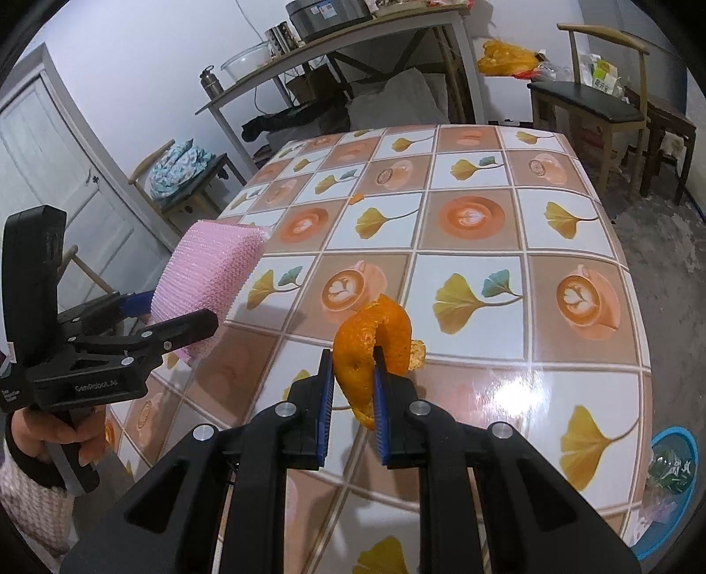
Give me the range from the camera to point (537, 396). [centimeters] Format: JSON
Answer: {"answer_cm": 12.7}
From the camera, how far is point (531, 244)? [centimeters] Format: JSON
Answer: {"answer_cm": 19.0}
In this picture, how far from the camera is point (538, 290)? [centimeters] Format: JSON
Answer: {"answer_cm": 16.6}
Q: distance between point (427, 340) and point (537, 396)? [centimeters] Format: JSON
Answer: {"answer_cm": 8.7}
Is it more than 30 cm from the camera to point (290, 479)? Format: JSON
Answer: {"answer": false}
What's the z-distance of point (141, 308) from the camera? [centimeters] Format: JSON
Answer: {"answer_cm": 17.6}
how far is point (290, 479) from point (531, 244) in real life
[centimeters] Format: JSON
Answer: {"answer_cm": 26.1}
